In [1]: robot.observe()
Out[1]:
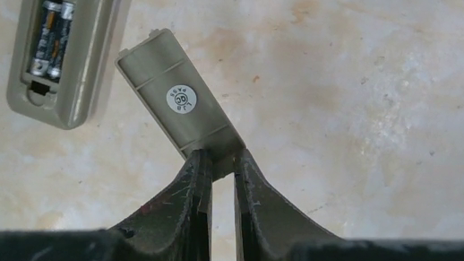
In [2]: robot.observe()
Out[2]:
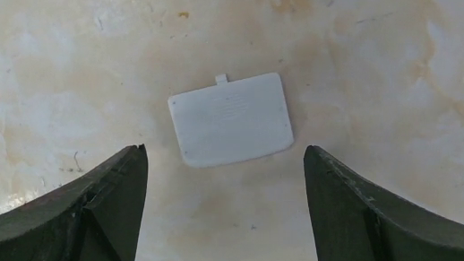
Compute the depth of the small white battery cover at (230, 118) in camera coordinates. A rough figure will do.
170 mm or so.

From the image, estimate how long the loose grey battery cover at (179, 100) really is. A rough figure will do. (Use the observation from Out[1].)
I'd put the loose grey battery cover at (179, 100) at 59 mm.

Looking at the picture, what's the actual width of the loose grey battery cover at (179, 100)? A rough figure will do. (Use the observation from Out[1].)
Somewhere near 23 mm.

